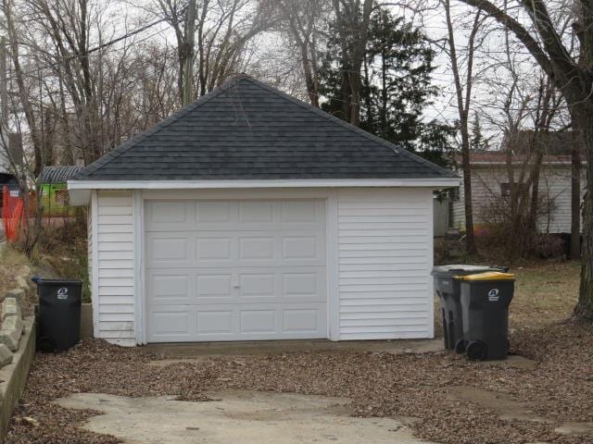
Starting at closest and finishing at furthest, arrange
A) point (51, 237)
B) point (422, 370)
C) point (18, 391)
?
point (18, 391) < point (422, 370) < point (51, 237)

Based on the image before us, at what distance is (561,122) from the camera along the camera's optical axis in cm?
2377

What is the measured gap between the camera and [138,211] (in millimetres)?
12227

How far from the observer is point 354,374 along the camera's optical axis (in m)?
9.80

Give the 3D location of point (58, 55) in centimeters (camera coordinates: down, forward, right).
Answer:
(-537, 2750, -763)

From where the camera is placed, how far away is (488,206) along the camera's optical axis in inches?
1069

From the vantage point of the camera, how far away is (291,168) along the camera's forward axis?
40.5 ft

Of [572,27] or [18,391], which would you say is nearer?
[18,391]

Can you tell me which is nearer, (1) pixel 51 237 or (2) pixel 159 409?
(2) pixel 159 409

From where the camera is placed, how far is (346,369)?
398 inches

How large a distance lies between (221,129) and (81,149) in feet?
50.6

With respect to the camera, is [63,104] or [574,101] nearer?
[574,101]

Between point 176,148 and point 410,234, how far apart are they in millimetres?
3656

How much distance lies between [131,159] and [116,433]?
240 inches

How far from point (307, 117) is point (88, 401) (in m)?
6.51

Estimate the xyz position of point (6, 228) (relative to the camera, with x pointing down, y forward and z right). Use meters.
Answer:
(0.17, 21.58, -7.31)

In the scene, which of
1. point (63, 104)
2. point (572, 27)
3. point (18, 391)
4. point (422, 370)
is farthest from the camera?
point (63, 104)

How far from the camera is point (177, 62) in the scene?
90.1 feet

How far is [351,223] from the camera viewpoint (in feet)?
41.3

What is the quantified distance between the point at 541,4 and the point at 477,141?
13.9 meters

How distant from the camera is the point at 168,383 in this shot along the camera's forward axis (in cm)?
921

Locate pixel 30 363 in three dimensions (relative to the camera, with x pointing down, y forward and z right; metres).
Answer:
(1.57, 9.48, -2.95)

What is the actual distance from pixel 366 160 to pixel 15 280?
5.99 meters
